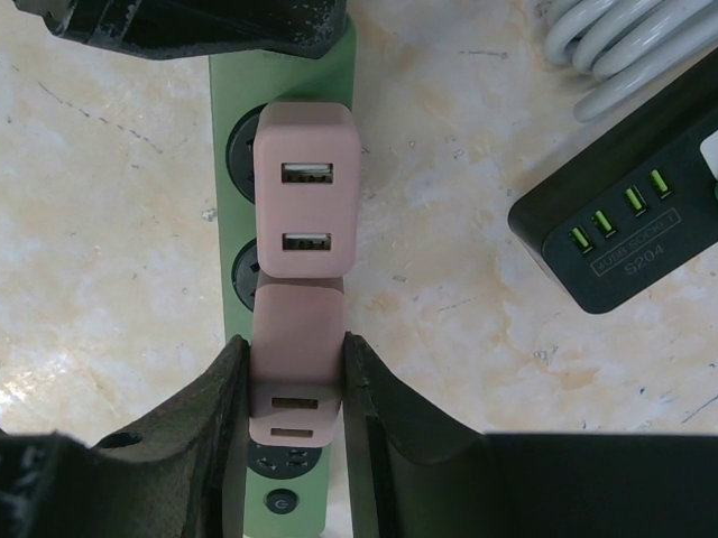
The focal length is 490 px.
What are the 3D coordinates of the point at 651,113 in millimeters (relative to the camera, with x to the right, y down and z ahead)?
(108, -58, 189)

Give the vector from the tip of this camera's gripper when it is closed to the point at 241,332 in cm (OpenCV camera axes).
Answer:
(-3.0, 0.4, 4.1)

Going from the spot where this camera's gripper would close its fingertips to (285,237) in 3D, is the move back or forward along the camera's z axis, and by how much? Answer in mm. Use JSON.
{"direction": "back", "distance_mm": 22}

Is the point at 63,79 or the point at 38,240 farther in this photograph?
the point at 38,240

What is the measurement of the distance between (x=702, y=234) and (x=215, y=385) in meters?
0.18

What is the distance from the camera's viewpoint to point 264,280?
135 millimetres

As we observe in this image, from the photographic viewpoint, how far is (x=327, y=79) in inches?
5.92

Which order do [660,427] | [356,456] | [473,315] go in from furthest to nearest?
1. [660,427]
2. [473,315]
3. [356,456]

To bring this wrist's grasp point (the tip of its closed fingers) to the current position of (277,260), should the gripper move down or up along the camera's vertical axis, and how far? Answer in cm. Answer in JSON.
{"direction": "up", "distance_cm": 2.4}

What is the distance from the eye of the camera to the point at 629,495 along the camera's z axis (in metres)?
0.03

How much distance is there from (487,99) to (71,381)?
0.751 feet

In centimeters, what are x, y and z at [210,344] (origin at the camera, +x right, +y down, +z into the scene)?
(-7.1, 3.6, 22.6)

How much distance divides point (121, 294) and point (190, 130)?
8.2cm

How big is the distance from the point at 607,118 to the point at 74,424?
0.29 metres

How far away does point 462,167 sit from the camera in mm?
199

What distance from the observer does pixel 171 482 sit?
0.04 m

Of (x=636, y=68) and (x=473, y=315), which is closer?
(x=636, y=68)

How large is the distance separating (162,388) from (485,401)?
0.17 m

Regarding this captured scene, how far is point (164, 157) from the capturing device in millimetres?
184

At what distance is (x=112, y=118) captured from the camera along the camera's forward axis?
0.576ft

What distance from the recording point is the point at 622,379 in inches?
10.24

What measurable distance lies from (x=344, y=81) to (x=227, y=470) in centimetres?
11.9

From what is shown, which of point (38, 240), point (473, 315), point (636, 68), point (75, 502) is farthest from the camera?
point (473, 315)

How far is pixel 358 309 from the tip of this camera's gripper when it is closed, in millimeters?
79

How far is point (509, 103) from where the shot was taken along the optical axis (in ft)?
0.62

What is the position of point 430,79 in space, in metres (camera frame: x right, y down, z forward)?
(0.026, -0.070, 0.182)

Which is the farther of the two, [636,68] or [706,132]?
[706,132]
